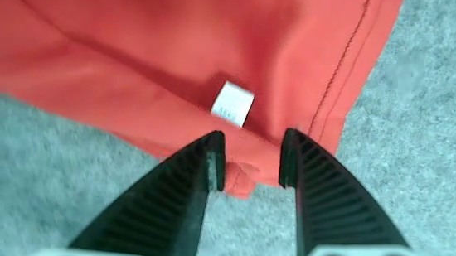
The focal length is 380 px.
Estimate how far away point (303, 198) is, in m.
0.094
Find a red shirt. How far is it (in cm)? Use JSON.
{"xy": [191, 2], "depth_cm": 17.0}
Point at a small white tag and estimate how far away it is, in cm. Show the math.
Location: (230, 103)
Endpoints: (217, 96), (248, 111)
Apparent size = sqrt((248 - 217)**2 + (111 - 96)**2) = 34 px
Real size ~ 1.6 cm
Distance from the camera = focal length * real size / apparent size = 380 * 1.6 / 34 = 17.9 cm
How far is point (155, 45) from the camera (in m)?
0.174
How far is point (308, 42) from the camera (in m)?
0.173
